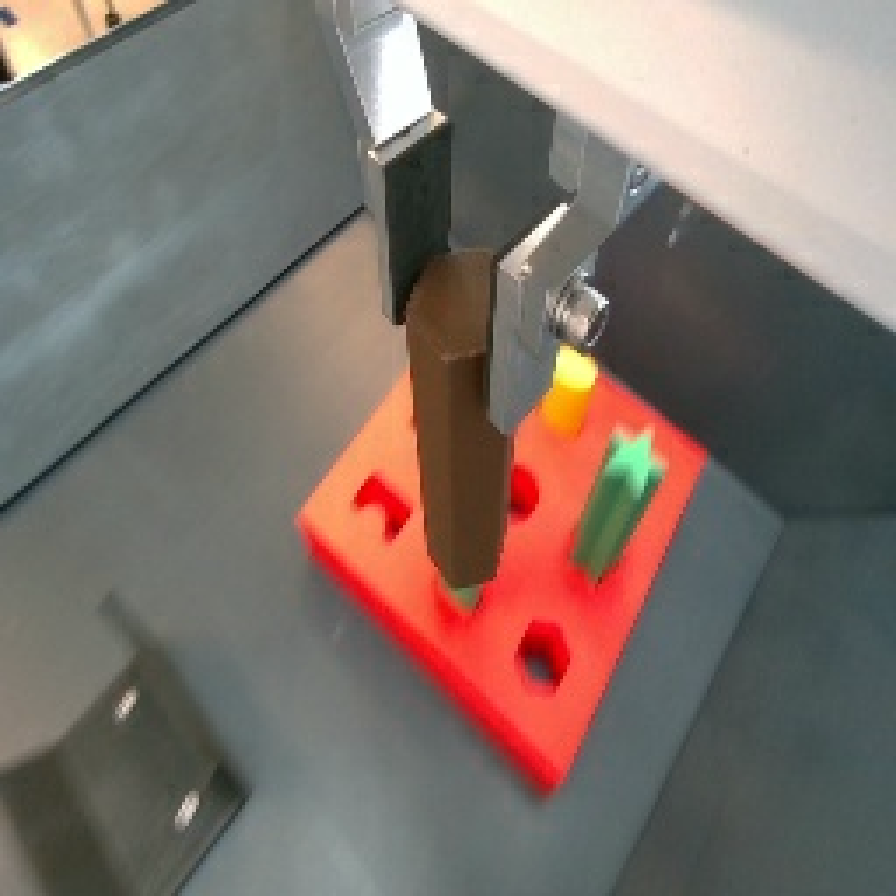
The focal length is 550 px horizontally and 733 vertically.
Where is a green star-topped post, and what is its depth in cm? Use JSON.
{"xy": [631, 474], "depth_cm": 31.0}
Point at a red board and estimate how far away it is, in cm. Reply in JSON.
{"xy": [365, 519], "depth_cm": 40.8}
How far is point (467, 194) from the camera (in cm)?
55.3
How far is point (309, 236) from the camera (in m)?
0.595
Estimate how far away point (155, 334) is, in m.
0.517
